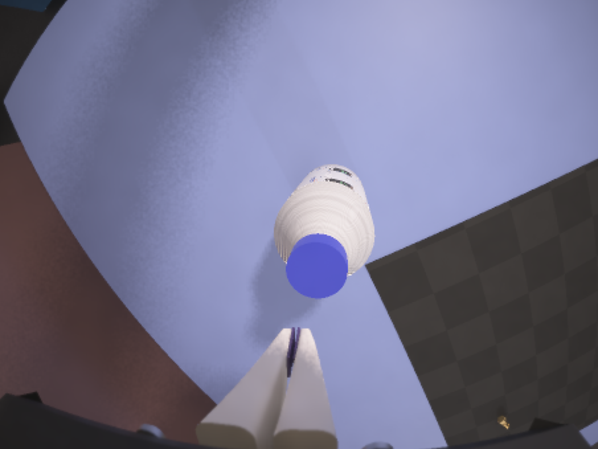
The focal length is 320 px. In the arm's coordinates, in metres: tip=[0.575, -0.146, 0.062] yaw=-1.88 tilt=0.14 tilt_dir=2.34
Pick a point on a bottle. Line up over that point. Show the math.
Bottle: pixel (330, 217)
Spot straight below the gripper: (311, 271)
Offset right in the image: about 0.007 m
Offset up in the image: about 0.019 m
Image right, in the arm's axes = (cos(yaw), sin(yaw)) = (cos(-1.88), sin(-1.88)) = (-0.304, -0.953)
Image up, in the arm's axes = (-sin(yaw), cos(yaw)) = (0.953, -0.304)
Move = offset right * image right + offset up * image up = 0.007 * (-0.304, -0.953) + 0.019 * (0.953, -0.304) = (0.016, -0.012) m
New position = tip + move = (0.575, -0.146) + (0.016, -0.012) = (0.591, -0.158) m
Length of the move = sqrt(0.016^2 + (-0.012)^2) = 0.02000 m
Lined up already (within 0.02 m)? 0.02000 >= 0.02, so no
